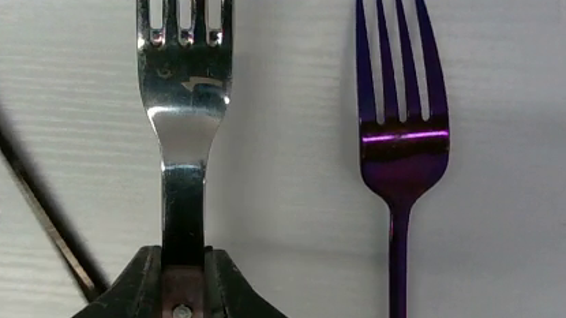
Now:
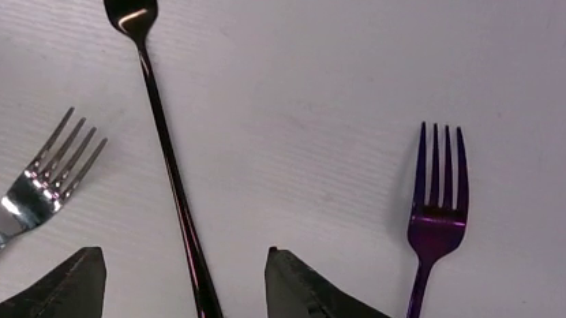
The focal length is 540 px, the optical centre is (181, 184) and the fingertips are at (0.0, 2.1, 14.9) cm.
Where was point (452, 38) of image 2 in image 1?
out of view
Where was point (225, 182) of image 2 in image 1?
[89, 154]
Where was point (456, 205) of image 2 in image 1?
[428, 110]
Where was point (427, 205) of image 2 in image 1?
[382, 123]
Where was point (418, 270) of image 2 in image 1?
[392, 220]
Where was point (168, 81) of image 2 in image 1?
out of view
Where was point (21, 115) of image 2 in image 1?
out of view
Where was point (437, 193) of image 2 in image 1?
[394, 99]
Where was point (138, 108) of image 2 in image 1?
out of view
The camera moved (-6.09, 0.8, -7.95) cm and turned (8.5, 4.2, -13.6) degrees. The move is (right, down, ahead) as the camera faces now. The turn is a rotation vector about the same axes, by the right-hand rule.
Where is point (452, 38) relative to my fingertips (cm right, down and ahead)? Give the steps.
Same point in image 1: out of view, so can't triangulate
Depth by eye ≈ 23.7 cm
Right of the camera = (x − centre x) × depth / focal length = (452 − 181) × 23.7 / 540 = 11.9 cm
Down from the camera = (y − centre y) × depth / focal length = (38 − 184) × 23.7 / 540 = -6.4 cm
From the fingertips = (right, down, depth) − fingertips = (11.9, -6.4, 23.7) − (0.0, 2.1, 14.9) = (11.9, -8.5, 8.8) cm
Would closing now pinch that exact spot? no
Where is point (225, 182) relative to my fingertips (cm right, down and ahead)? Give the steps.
Same point in image 1: (89, 154)
Lens distortion: small
Without the rotation = (89, 154) rotated by (-8.5, -4.2, 13.6) degrees = (48, 208)
Disparity in x = 48 − 225 = -177 px
Pixels from centre = 48 − 181 = -133 px
Depth = (focal length × move right − pixels from centre × move ahead) / disparity = (540 × (-6.09) − (-133) × (-7.95)) / (-177) = (-3288.6 − 1057.35) / (-177) = -4345.95 / (-177) = 24.6 cm
Right of the camera = (x − centre x) × depth / focal length = (225 − 181) × 24.6 / 540 = 2.0 cm
Down from the camera = (y − centre y) × depth / focal length = (182 − 184) × 24.6 / 540 = -0.1 cm
From the fingertips = (right, down, depth) − fingertips = (2.0, -0.1, 24.6) − (0.0, 2.1, 14.9) = (2.0, -2.2, 9.7) cm
Would closing now pinch that exact spot? no
